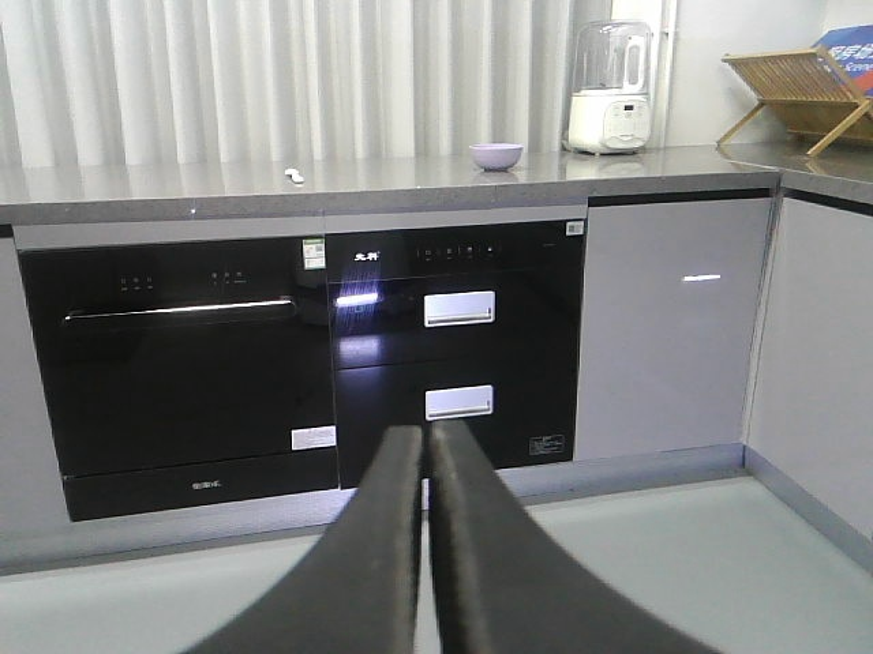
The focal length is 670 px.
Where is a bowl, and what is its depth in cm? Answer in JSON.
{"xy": [489, 156], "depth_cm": 159.0}
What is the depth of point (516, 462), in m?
1.673
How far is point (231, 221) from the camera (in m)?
1.353
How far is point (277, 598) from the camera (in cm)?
6.8
